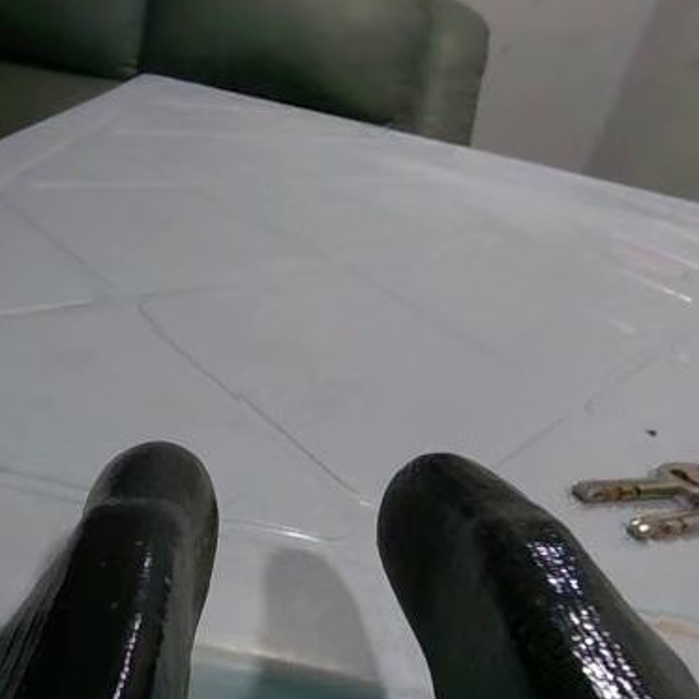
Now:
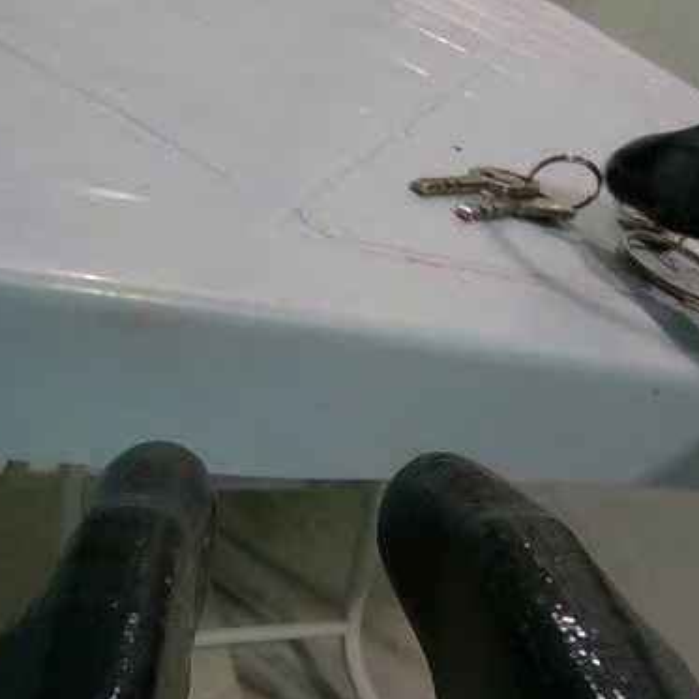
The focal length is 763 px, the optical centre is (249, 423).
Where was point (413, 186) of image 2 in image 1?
[574, 491]
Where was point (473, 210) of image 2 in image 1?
[651, 528]
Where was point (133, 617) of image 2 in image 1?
on the gripper
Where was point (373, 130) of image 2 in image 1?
[545, 409]
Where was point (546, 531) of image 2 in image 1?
on the gripper
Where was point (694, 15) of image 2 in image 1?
out of view
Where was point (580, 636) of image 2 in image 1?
on the gripper
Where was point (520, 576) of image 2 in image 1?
on the gripper
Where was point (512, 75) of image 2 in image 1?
out of view
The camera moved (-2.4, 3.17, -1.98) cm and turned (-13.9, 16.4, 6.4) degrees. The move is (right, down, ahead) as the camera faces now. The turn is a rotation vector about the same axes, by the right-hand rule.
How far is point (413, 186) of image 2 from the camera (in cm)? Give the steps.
Match in image 1: (574, 491)
Lens distortion: small
With the camera's turn undone = (574, 491) rotated by (13.9, -16.4, -6.4) degrees = (335, 283)
Disparity in y = 283 - 186 = 97 px
Pixels from centre = 283 - 423 = -140 px
Depth = (focal length · move down - pixels from centre · move ahead) / disparity = (763 · 3.17 - (-140) · (-1.98)) / 97 = (2418.71 - 277.2) / 97 = 2141.51 / 97 = 22.1 cm
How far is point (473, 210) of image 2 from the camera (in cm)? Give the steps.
Match in image 1: (651, 528)
Lens distortion: small
With the camera's turn undone = (651, 528) rotated by (13.9, -16.4, -6.4) degrees = (401, 310)
Disparity in y = 310 - 210 = 100 px
Pixels from centre = 310 - 423 = -113 px
Depth = (focal length · move down - pixels from centre · move ahead) / disparity = (763 · 3.17 - (-113) · (-1.98)) / 100 = (2418.71 - 223.74) / 100 = 2194.97 / 100 = 21.9 cm
